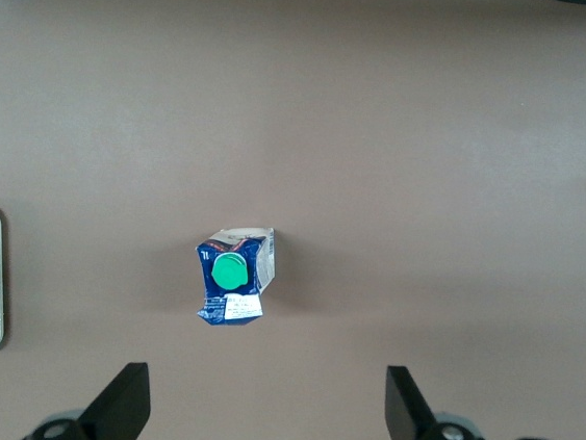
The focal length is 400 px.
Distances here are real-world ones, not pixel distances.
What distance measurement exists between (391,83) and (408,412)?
19.91 inches

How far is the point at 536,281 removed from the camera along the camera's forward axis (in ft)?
1.84

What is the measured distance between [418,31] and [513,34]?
0.13m

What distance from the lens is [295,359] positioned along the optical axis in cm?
57.3

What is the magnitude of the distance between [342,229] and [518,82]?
0.31 m

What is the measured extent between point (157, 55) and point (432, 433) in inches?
22.39

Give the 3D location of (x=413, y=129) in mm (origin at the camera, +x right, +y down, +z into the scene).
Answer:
(165, -124, 551)

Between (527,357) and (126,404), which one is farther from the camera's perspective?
(527,357)

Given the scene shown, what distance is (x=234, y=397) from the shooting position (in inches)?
22.74

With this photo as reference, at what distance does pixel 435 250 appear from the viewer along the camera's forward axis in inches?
22.08

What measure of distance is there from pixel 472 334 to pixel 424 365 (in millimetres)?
82

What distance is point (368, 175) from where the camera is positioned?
0.56 meters

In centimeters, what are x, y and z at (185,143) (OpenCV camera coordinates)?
(-14.7, -10.5, 55.6)

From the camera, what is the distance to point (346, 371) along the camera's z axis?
57.3 cm

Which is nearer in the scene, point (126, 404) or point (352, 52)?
point (126, 404)

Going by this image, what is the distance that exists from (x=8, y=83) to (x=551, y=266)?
2.606 ft

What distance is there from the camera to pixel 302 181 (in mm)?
557

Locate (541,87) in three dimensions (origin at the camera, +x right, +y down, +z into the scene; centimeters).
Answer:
(34.1, -18.1, 54.6)

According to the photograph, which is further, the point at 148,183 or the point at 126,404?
the point at 148,183

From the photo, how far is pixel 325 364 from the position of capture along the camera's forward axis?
1.879ft

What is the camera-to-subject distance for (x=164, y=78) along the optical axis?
1.805 ft
